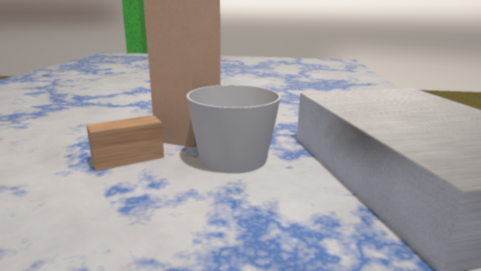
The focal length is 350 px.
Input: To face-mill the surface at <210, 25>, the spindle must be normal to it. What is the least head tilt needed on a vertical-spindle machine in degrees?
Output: 90
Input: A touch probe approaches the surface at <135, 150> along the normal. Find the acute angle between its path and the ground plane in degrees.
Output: 0
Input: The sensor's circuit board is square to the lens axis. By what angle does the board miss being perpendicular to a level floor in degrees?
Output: 21
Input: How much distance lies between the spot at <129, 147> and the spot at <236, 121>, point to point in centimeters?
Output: 12.3
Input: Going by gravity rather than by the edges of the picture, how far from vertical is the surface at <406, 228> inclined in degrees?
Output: 0
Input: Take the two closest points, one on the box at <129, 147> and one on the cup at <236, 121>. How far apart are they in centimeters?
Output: 3.3
